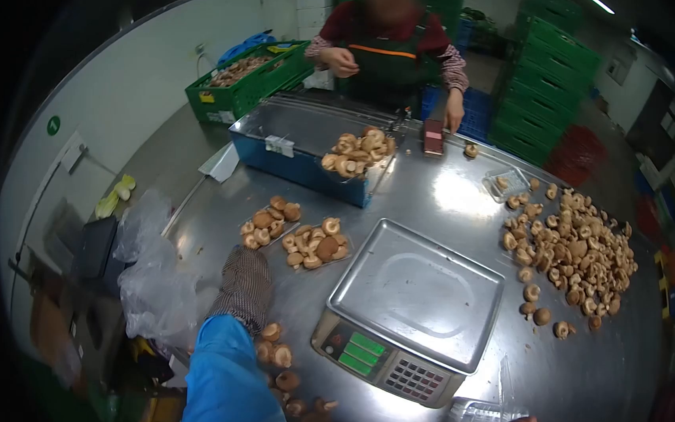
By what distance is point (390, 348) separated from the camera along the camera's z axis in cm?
41.8

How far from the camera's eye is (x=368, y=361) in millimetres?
428

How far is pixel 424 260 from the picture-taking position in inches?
19.46

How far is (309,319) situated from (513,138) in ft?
6.232

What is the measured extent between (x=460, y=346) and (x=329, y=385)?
298 millimetres

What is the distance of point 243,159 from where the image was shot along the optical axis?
0.855 meters

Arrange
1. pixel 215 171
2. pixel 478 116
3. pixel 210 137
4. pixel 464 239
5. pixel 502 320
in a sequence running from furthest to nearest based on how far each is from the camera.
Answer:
pixel 478 116 > pixel 210 137 > pixel 215 171 > pixel 464 239 > pixel 502 320

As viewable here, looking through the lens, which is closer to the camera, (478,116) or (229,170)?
(229,170)

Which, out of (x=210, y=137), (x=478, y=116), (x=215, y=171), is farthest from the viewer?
(x=478, y=116)

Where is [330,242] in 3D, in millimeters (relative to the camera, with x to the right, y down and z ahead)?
(-17, 77, 587)

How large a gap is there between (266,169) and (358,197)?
0.358m

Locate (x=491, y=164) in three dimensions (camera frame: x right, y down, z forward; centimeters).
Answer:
(56.9, -18.6, 76.7)

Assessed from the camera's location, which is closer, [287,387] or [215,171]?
[287,387]

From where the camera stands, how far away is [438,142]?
81.2 centimetres

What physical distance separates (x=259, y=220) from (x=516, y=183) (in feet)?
2.820

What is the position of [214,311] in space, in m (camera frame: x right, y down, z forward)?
(-0.211, 0.161, 0.343)

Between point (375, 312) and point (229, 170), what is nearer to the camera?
point (375, 312)

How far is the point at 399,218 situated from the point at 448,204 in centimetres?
16.7

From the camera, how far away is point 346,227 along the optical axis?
2.328ft

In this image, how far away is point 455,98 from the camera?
716 mm

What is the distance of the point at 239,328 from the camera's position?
0.335 meters

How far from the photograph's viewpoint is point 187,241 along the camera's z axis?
0.694m

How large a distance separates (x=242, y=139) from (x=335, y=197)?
0.384 m
